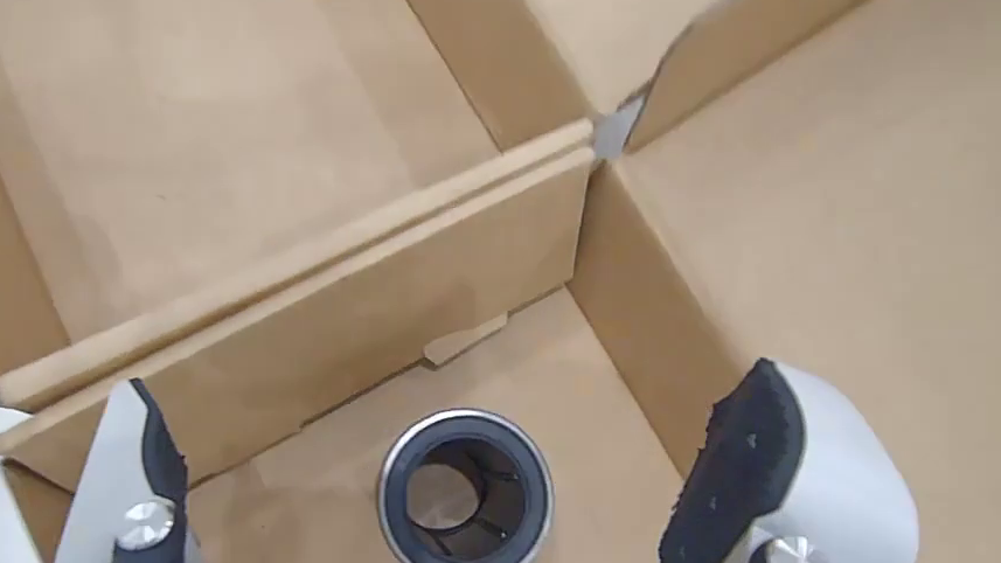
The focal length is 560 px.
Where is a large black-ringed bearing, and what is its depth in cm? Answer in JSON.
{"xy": [501, 536], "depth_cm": 16.6}
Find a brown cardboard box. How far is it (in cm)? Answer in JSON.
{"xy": [206, 43], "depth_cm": 24.9}
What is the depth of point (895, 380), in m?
0.157
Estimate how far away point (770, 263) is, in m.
0.168
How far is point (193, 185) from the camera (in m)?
0.236
